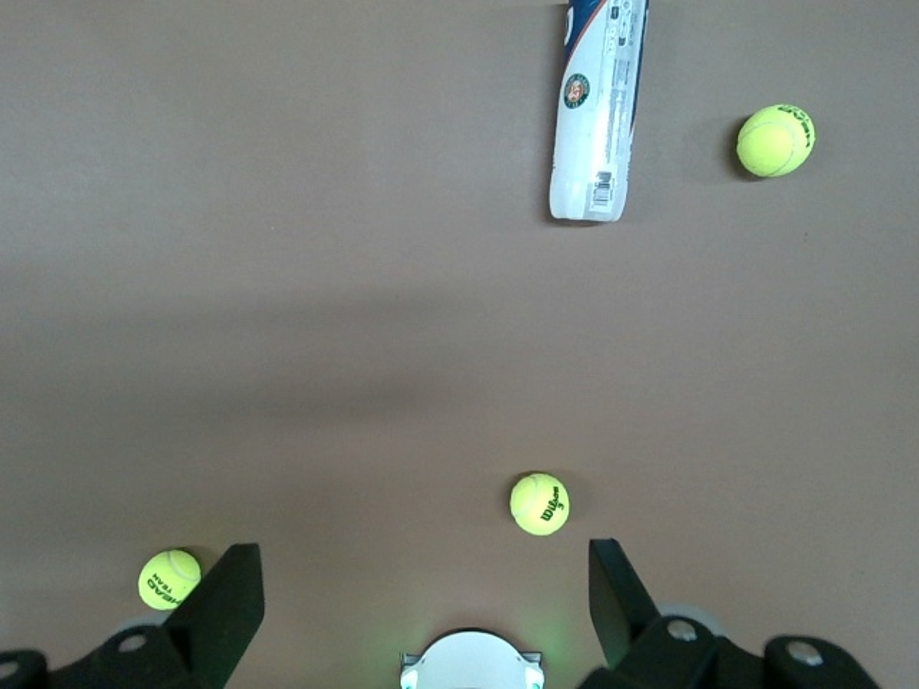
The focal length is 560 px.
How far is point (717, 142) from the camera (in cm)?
57.5
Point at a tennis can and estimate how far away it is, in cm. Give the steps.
Location: (599, 108)
Opposite edges: (558, 106), (635, 113)
Size in pixels = √((635 − 558)² + (113 − 106)²) = 77 px
True size ≈ 7.2 cm
Depth = focal length × true size ÷ size in pixels = 560 × 7.2 ÷ 77 = 52.4 cm
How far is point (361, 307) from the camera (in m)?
0.625
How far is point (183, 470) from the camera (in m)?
0.679
